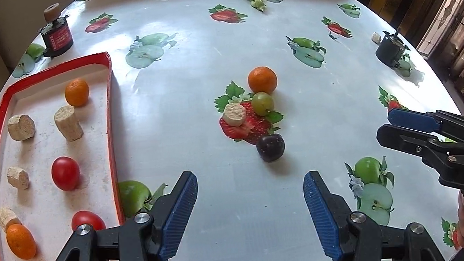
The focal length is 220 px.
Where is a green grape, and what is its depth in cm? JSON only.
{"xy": [262, 103], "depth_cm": 23.8}
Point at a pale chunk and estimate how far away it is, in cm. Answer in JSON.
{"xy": [234, 114], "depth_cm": 22.5}
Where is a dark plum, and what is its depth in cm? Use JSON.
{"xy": [270, 148], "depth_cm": 20.2}
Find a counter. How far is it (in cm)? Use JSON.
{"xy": [198, 37], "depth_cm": 33.0}
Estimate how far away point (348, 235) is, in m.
0.07
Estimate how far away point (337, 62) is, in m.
0.36
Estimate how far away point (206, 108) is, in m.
0.24
